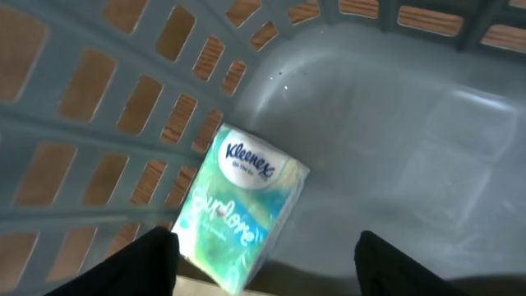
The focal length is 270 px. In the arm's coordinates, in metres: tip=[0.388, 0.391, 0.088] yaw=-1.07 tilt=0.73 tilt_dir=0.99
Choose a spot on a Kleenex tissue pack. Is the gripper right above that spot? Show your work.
Kleenex tissue pack: pixel (242, 205)
Going straight down, the gripper lands at: (303, 226)
Gap right in the image ~ -0.024 m
Gap up in the image ~ 0.012 m
Image right, in the arm's axes = (cos(yaw), sin(yaw)) = (cos(-1.07), sin(-1.07)) = (0.480, -0.877)
Image up, in the arm's axes = (-sin(yaw), cos(yaw)) = (0.877, 0.480)
Move = gap right * image right + gap up * image up = -0.024 * (0.480, -0.877) + 0.012 * (0.877, 0.480) = (-0.001, 0.027) m
Target = tip + move = (0.388, 0.391) + (-0.001, 0.027) = (0.387, 0.418) m
Length of the move = sqrt((-0.001)**2 + 0.027**2) = 0.027 m
Lined up (within 0.02 m)? 0.027 >= 0.02, so no
